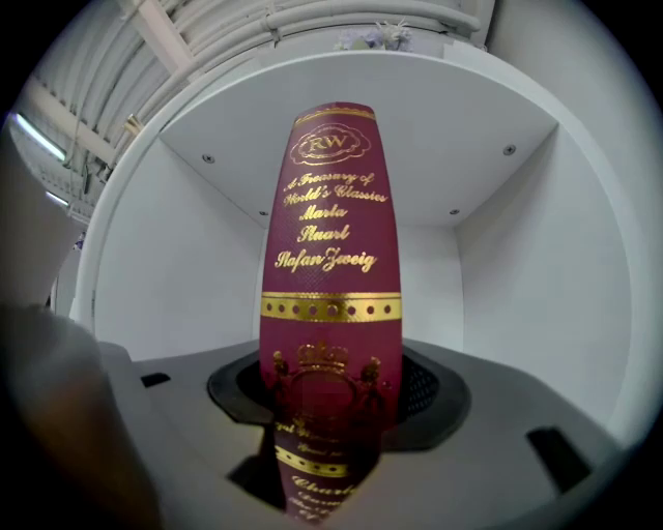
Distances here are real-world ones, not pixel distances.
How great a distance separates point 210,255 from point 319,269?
199mm

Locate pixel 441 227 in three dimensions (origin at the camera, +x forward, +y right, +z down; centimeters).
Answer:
(24.8, 19.5, -6.4)

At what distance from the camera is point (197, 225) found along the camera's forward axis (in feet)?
0.51

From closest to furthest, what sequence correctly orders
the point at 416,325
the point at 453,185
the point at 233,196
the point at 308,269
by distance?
the point at 308,269, the point at 453,185, the point at 233,196, the point at 416,325

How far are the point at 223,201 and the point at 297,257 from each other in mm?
215

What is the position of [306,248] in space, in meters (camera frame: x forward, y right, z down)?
(0.066, -0.012, -0.006)

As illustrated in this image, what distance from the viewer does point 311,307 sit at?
0.06 m

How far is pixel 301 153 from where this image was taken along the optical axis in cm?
7.4

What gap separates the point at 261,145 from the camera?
12.2cm

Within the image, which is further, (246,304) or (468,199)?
(246,304)

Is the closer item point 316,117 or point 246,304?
point 316,117

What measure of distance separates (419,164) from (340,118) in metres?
0.10

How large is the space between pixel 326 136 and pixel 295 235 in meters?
0.06

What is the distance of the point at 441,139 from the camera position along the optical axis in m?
0.10

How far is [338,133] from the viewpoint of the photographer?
0.245 feet

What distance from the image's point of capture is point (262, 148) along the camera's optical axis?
126 mm

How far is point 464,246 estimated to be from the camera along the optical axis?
21.9 centimetres

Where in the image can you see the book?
(332, 268)
